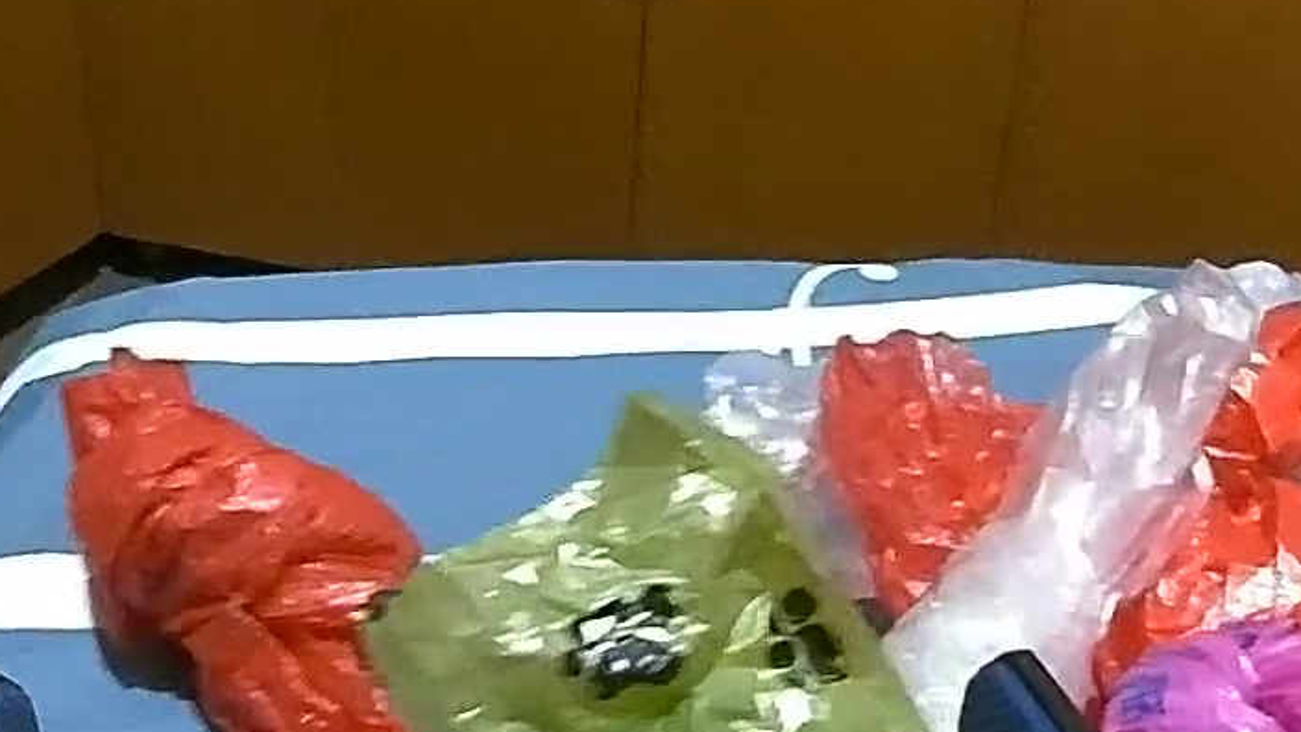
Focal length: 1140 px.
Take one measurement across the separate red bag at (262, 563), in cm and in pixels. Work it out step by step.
True size ~ 5.3 cm
Endpoints: (187, 659), (335, 472)
Apparent size = sqrt((335 - 187)**2 + (659 - 472)**2) = 238 px
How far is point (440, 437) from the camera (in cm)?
35.3
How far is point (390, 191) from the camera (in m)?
1.348
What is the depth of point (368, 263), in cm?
140.7
